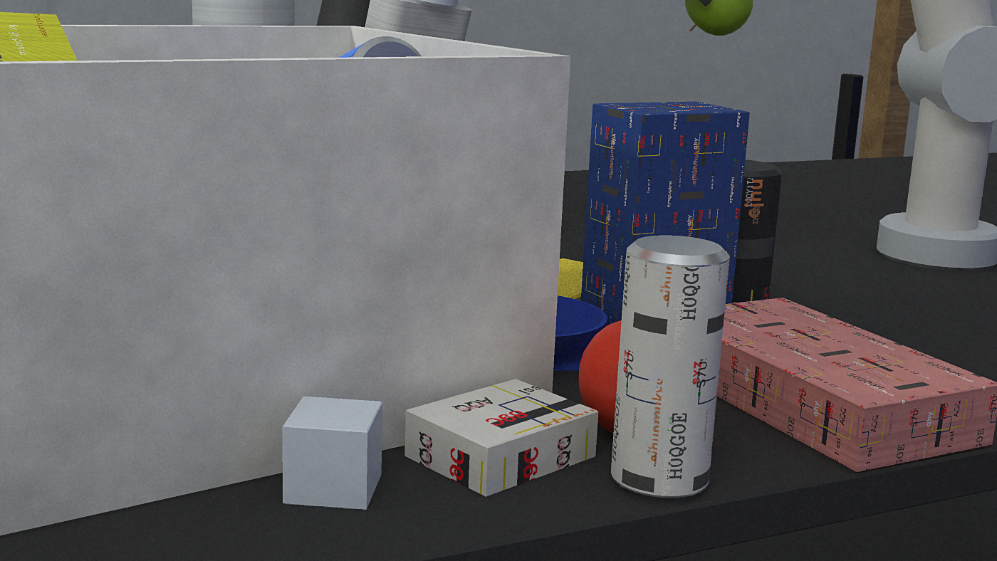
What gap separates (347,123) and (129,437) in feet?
0.63

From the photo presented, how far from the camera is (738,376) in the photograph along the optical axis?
76.7 centimetres

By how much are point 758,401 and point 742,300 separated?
0.700 ft

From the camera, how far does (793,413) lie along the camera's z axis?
2.369 feet

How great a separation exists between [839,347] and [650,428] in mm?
211

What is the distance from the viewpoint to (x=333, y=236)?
0.63 metres

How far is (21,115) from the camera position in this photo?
1.731ft

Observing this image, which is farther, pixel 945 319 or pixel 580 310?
pixel 945 319

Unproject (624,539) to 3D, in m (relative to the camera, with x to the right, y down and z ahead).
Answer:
(0.065, 0.133, 0.616)

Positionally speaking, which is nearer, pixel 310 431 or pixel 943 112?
pixel 310 431

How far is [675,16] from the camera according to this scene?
4.08m

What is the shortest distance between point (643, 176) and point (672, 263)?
0.808 feet

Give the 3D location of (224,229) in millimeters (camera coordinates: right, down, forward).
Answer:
(-136, -25, 595)

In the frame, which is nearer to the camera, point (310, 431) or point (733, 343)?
point (310, 431)

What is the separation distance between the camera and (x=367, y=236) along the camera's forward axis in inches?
25.33

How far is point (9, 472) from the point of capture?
562mm

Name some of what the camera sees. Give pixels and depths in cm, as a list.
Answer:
- box [659, 186]: 84.4 cm

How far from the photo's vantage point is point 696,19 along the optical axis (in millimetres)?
1297
